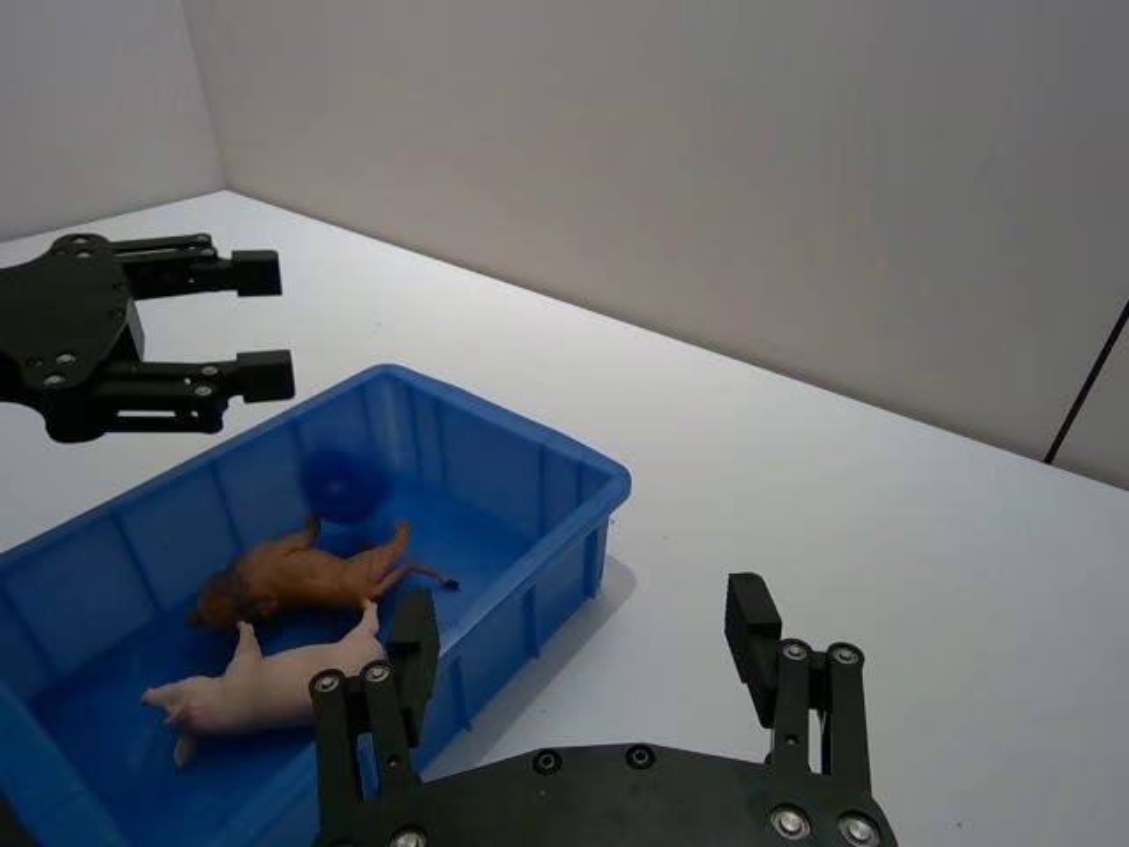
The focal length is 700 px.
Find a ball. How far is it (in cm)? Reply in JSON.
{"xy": [337, 480], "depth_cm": 37.0}
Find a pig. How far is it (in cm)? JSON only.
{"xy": [254, 689], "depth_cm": 27.7}
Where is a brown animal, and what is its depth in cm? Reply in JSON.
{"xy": [300, 577], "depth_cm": 32.9}
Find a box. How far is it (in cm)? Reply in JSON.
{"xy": [530, 463], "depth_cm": 36.8}
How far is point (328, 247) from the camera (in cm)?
75.0
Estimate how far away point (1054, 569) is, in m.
0.39
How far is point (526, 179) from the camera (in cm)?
62.8
